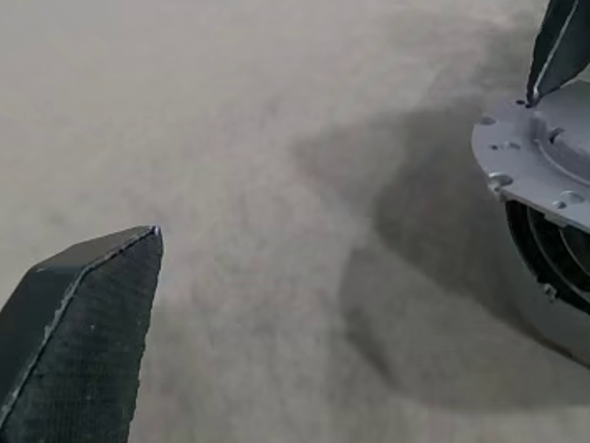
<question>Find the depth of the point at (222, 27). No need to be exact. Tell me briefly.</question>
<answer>Approximately 332 millimeters.</answer>
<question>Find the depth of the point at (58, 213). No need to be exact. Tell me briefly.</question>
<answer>Approximately 246 millimeters.</answer>
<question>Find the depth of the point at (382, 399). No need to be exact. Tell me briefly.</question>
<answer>Approximately 182 millimeters.</answer>
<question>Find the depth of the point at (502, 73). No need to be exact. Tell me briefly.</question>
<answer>Approximately 285 millimeters.</answer>
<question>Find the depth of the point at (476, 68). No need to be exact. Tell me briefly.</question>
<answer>Approximately 289 millimeters.</answer>
